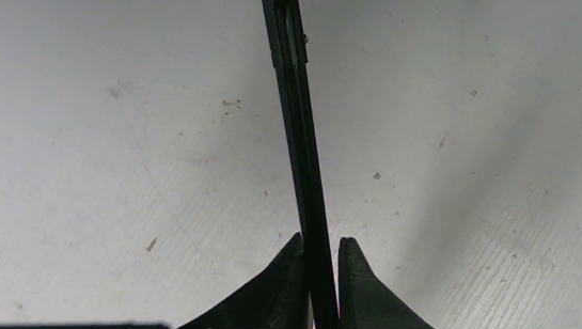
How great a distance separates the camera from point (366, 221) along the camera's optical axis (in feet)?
1.115

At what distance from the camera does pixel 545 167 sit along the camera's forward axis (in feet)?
1.030

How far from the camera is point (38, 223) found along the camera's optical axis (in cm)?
40.2

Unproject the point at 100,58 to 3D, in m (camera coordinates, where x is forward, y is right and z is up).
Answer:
(0.406, -0.155, 0.087)

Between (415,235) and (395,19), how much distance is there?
0.538ft

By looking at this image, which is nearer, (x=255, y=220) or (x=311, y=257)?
(x=311, y=257)

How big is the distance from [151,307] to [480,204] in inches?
10.44

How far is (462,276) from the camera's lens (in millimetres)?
319

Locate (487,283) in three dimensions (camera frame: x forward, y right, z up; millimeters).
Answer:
(314, 142, -86)

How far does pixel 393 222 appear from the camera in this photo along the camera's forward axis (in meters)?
0.335

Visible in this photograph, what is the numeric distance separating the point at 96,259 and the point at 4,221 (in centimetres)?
8.9

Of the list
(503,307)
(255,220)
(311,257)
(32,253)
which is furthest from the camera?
(32,253)

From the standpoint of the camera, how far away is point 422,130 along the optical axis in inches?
13.29

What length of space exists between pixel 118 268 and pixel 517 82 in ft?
1.115

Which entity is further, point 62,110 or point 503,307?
point 62,110

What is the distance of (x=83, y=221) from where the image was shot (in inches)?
15.45

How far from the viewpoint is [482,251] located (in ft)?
1.043

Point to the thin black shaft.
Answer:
(295, 91)
